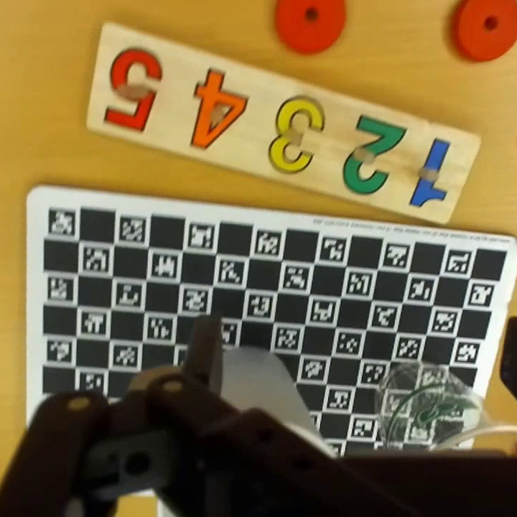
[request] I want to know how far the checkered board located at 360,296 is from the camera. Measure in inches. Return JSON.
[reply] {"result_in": 13.0}
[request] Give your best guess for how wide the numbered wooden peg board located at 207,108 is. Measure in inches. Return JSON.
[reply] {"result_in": 2.2}
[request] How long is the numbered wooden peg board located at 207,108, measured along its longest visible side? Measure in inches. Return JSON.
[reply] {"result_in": 8.5}
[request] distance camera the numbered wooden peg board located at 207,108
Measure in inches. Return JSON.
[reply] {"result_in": 11.3}
